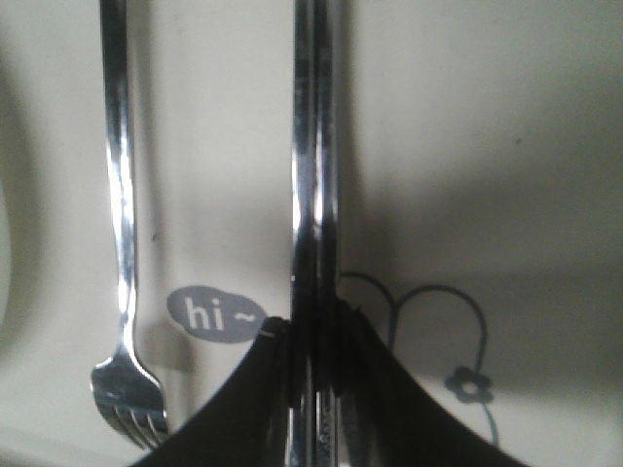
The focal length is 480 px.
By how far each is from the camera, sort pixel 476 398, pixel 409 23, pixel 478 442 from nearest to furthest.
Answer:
1. pixel 478 442
2. pixel 409 23
3. pixel 476 398

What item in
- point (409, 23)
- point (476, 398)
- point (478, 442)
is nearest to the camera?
point (478, 442)

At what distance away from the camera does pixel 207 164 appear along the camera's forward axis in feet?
0.415

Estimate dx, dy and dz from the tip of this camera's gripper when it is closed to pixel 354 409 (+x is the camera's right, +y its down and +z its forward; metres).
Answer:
(0.006, 0.004, -0.023)

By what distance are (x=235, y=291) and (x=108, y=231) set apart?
41 millimetres

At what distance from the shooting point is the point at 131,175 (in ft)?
0.432

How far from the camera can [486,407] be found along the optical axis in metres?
0.127

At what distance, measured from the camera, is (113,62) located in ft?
0.396

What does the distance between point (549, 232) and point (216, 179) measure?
8.2cm

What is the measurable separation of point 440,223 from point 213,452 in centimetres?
7.4

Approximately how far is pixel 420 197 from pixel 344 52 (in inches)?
1.49

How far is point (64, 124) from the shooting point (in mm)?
133

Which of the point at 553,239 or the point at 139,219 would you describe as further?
the point at 139,219

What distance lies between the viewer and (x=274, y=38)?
0.112 meters

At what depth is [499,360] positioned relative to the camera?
0.122 m

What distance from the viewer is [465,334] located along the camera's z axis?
0.122 meters

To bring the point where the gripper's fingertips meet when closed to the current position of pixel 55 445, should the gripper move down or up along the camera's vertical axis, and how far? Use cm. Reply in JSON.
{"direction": "down", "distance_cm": 5.0}

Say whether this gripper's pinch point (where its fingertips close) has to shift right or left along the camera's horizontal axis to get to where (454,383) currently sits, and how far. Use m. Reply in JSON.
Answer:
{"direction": "right", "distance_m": 0.035}

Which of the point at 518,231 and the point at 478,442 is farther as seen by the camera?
the point at 518,231

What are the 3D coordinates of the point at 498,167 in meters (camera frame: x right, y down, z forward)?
(0.043, -0.012, 0.108)

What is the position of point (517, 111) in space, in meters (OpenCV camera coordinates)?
(0.045, -0.024, 0.104)

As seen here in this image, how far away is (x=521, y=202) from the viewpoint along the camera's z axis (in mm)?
109

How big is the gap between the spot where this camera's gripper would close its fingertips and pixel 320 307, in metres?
0.011

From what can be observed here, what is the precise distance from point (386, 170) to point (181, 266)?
0.065 meters

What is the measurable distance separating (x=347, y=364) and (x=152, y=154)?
0.075m

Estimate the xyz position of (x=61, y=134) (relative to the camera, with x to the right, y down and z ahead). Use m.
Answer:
(-0.068, -0.024, 0.134)
